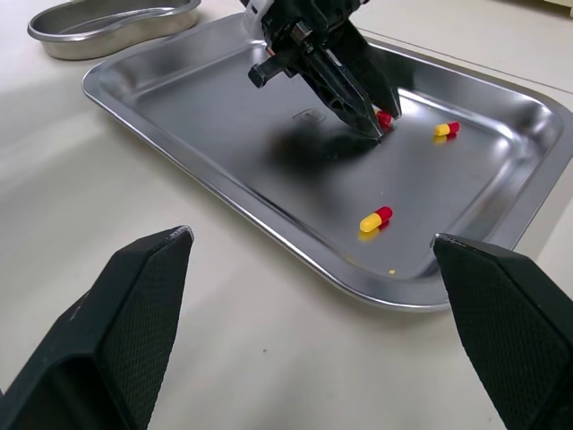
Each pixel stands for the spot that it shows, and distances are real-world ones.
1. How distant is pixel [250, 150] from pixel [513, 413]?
approximately 8.3 in
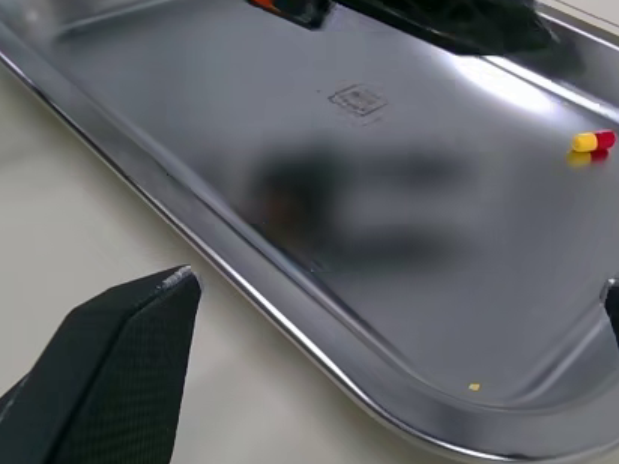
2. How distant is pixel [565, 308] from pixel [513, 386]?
approximately 1.5 in
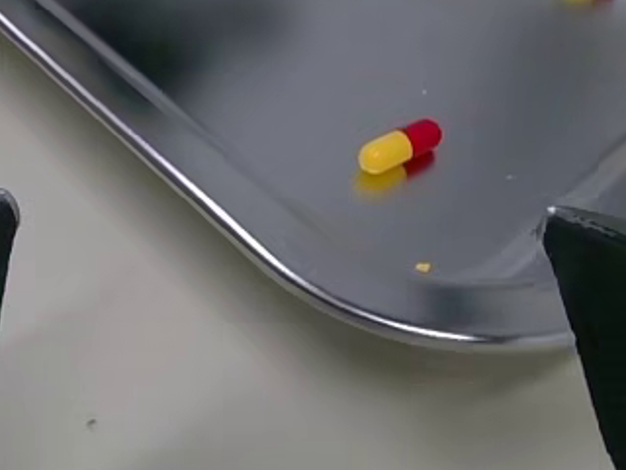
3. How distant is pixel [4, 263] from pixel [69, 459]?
approximately 2.0 in
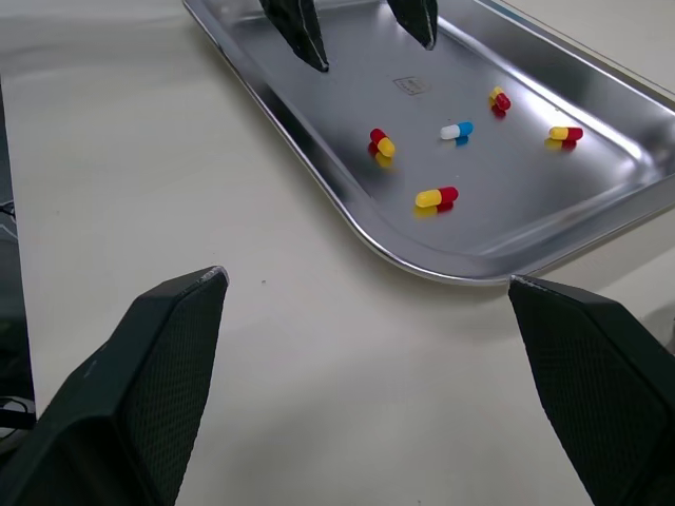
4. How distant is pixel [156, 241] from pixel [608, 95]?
approximately 10.6 in
